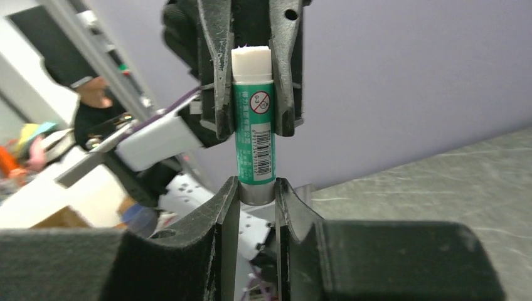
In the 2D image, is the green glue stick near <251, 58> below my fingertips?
No.

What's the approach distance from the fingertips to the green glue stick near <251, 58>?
Approx. 2.0 centimetres.

